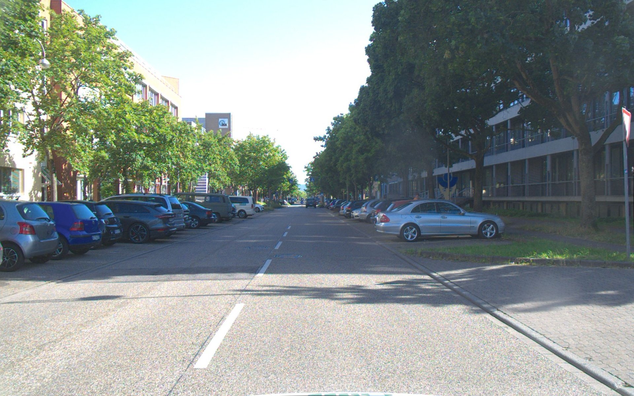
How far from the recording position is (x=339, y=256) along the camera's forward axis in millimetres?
14511

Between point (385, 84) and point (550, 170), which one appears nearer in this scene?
point (385, 84)

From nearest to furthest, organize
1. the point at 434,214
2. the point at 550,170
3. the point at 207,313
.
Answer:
the point at 207,313 < the point at 434,214 < the point at 550,170

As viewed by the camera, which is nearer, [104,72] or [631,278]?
[631,278]

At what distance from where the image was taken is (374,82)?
92.2 feet

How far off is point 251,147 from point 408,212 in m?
60.5

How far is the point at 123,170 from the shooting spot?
37.6m

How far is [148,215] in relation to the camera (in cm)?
1914

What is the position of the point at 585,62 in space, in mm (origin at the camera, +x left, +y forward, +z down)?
(-7288, 14730, -3491)

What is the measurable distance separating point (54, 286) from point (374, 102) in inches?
802

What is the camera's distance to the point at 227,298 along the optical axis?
27.1 feet

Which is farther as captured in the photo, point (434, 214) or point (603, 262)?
point (434, 214)

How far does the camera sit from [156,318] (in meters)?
6.91

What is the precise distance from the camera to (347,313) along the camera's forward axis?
7167mm

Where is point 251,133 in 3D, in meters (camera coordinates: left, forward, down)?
(10.32, 77.46, -8.47)

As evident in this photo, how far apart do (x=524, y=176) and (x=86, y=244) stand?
40189 millimetres

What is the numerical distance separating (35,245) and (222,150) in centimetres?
5949

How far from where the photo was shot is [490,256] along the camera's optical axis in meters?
12.3

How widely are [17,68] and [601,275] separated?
17603mm

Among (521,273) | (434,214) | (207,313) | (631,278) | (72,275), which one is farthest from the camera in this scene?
(434,214)

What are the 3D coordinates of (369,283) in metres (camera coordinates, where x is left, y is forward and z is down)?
(-0.88, 9.87, 1.57)

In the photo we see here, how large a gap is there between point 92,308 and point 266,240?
12756 millimetres

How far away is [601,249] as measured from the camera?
41.1ft
